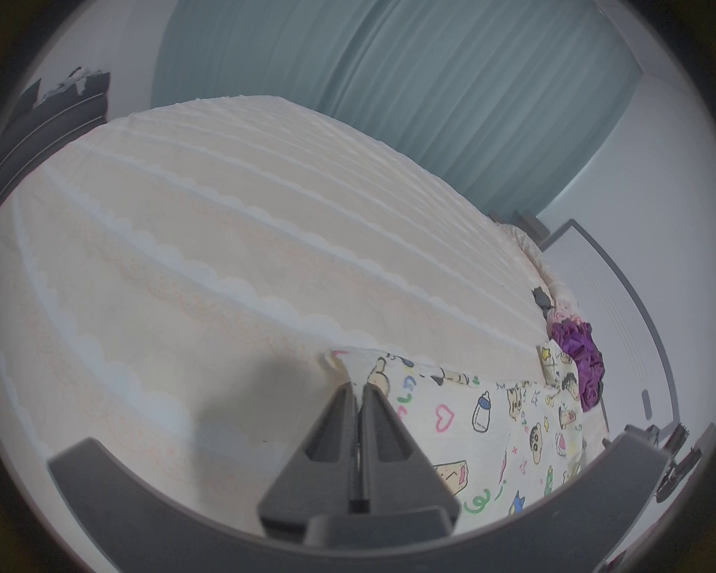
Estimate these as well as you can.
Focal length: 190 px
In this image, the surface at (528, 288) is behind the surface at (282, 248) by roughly 36.2 cm.
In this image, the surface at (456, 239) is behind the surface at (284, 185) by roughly 17.1 cm.
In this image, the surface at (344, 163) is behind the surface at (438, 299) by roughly 13.8 cm.
